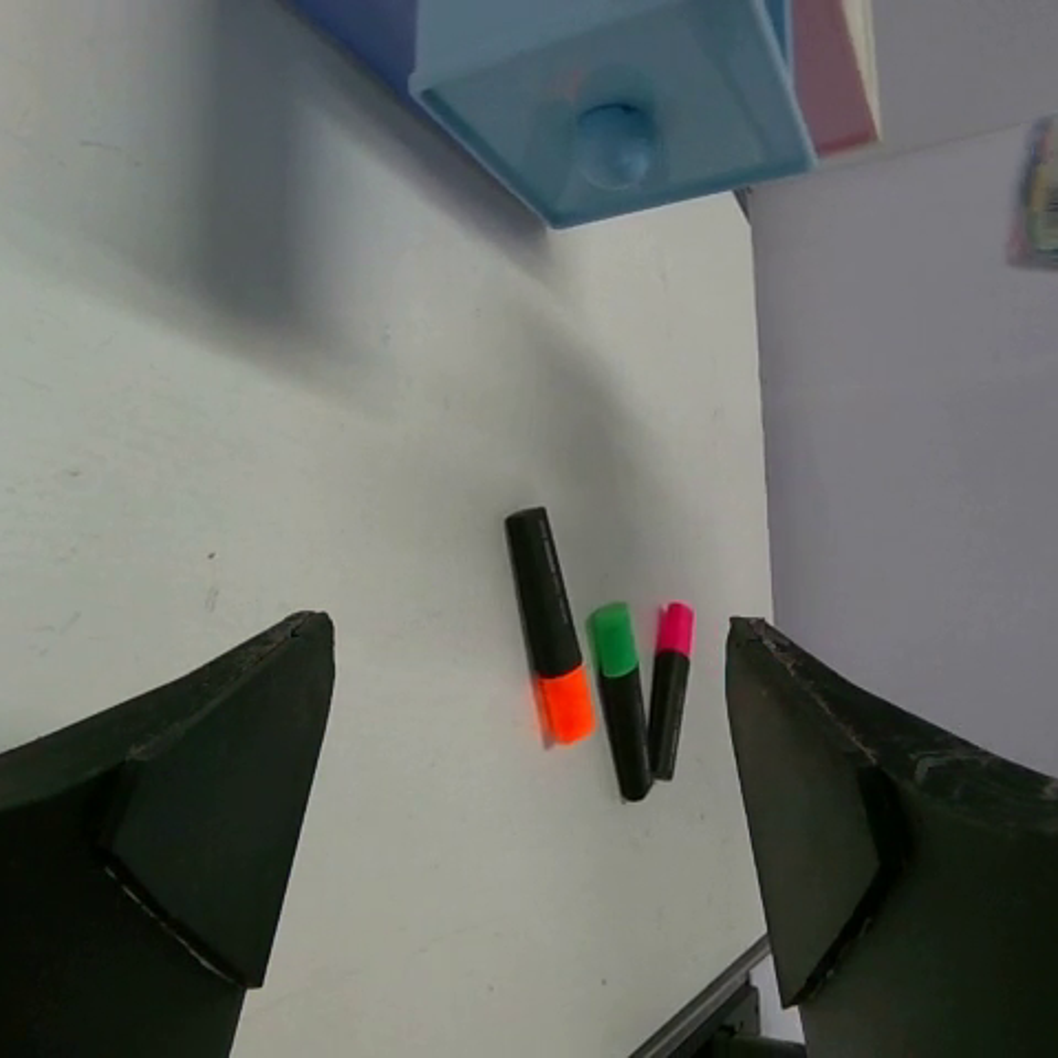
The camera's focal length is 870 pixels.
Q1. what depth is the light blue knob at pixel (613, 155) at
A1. About 202 millimetres

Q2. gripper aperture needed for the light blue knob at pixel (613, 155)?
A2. About 19 millimetres

